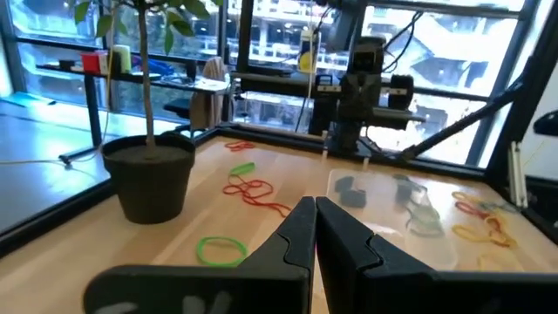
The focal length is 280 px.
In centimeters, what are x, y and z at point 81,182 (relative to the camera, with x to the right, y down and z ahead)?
(-169.3, 19.0, 236.7)

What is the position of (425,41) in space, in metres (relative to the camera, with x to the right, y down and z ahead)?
(1.620, -1.341, 3.159)

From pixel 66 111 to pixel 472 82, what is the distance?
5291 mm

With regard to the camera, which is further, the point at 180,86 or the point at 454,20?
the point at 454,20

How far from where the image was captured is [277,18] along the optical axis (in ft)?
10.965

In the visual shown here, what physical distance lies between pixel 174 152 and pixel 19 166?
9.954 ft

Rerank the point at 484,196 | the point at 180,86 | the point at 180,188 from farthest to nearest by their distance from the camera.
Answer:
1. the point at 180,86
2. the point at 484,196
3. the point at 180,188

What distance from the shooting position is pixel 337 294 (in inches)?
3.03

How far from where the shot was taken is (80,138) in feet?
10.511

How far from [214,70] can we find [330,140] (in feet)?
6.813

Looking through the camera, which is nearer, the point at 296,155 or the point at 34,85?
the point at 296,155

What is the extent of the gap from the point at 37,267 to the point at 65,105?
4.663 m

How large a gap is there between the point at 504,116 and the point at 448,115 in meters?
3.133

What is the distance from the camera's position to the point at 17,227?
329 mm

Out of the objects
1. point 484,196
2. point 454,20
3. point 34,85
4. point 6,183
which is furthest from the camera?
point 34,85

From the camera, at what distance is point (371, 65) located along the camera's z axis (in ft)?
1.835

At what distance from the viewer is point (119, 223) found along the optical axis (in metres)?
0.382

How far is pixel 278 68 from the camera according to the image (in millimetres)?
1178

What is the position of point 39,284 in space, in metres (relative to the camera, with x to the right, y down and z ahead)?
(-0.240, 0.124, 0.278)

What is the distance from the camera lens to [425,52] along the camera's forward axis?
3.202 meters

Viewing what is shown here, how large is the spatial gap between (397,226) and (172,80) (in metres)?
2.083

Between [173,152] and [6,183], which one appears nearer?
[173,152]

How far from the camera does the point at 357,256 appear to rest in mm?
63
